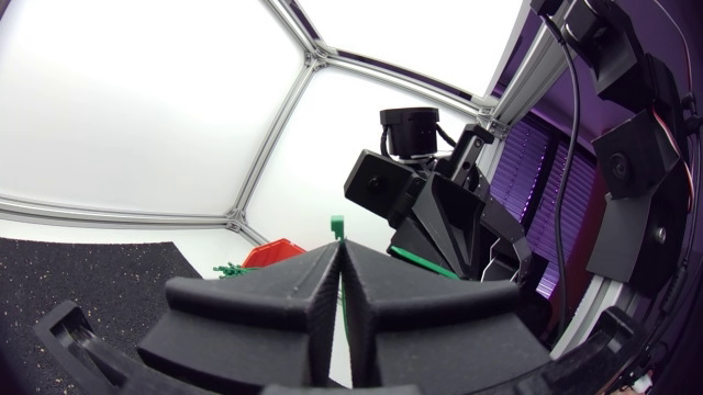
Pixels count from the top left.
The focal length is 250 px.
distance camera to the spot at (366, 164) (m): 0.202
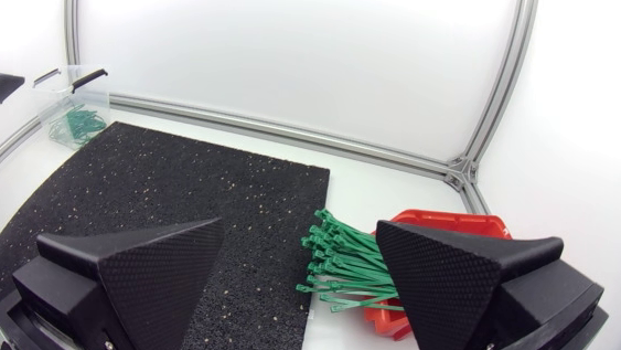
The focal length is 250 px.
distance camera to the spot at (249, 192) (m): 0.440
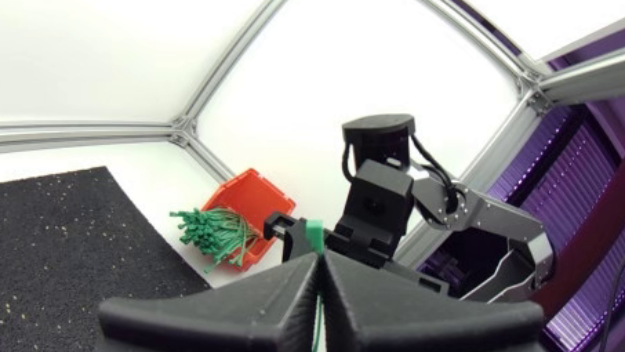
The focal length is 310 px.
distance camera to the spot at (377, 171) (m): 0.233
